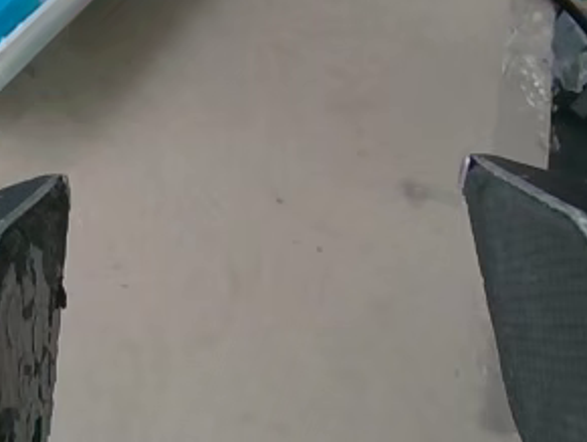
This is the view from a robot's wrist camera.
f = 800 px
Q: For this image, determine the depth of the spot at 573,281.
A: 0.079 metres.
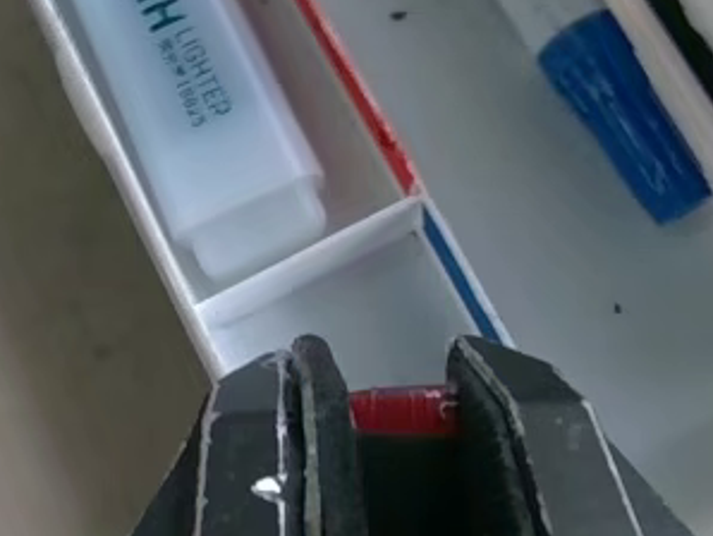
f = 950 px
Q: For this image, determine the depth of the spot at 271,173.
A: 0.135 metres.
